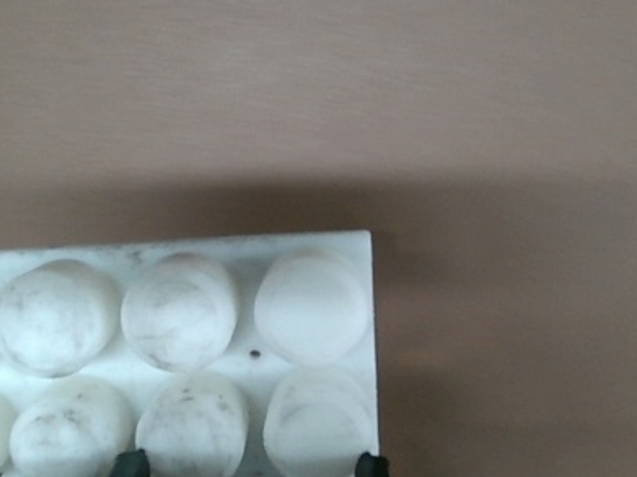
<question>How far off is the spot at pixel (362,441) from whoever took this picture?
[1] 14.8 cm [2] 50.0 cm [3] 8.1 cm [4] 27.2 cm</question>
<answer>[1] 14.8 cm</answer>
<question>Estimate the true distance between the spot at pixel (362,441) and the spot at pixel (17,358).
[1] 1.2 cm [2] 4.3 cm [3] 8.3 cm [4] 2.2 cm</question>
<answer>[3] 8.3 cm</answer>
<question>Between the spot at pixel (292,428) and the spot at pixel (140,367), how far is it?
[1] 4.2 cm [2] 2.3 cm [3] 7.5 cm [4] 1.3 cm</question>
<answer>[1] 4.2 cm</answer>
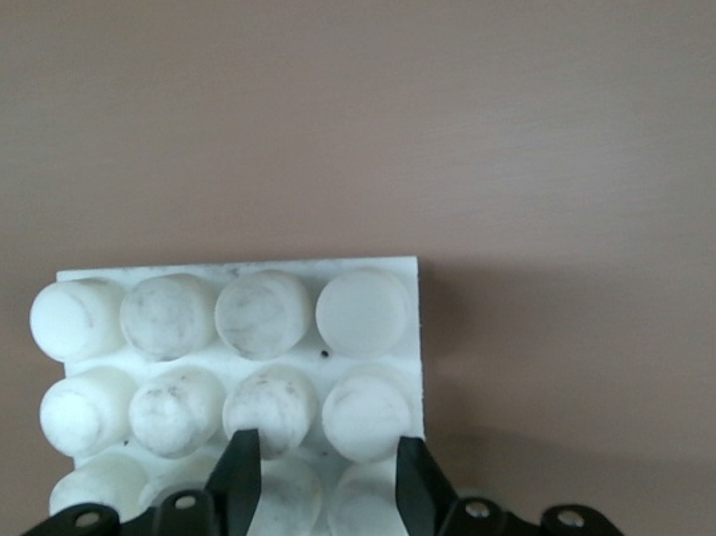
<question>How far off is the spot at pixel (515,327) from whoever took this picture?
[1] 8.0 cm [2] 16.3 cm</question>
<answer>[2] 16.3 cm</answer>
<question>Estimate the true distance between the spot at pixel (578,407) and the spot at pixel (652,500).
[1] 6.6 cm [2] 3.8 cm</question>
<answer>[2] 3.8 cm</answer>
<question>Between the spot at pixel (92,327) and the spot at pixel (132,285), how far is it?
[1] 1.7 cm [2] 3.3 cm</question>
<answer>[1] 1.7 cm</answer>
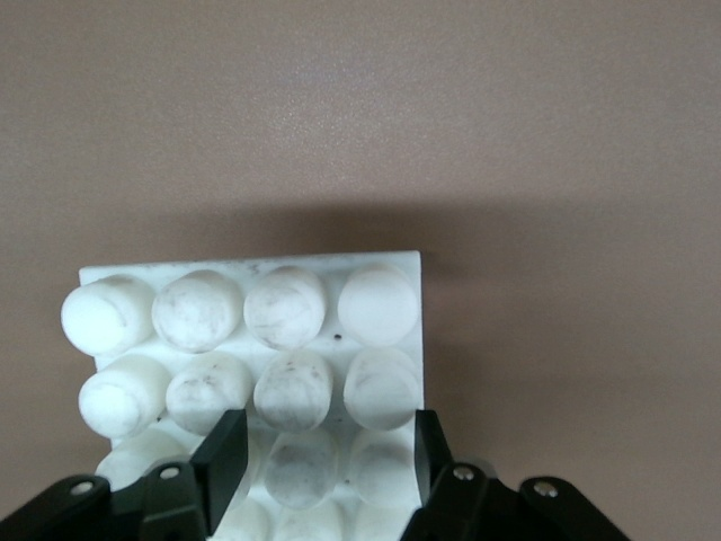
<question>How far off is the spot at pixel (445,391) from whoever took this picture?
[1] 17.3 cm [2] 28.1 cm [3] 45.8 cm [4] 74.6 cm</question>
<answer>[1] 17.3 cm</answer>
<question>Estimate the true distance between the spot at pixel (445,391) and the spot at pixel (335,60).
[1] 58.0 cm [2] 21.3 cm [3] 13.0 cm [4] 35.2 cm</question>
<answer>[3] 13.0 cm</answer>
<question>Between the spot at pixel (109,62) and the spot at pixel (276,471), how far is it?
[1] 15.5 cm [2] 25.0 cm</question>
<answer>[1] 15.5 cm</answer>
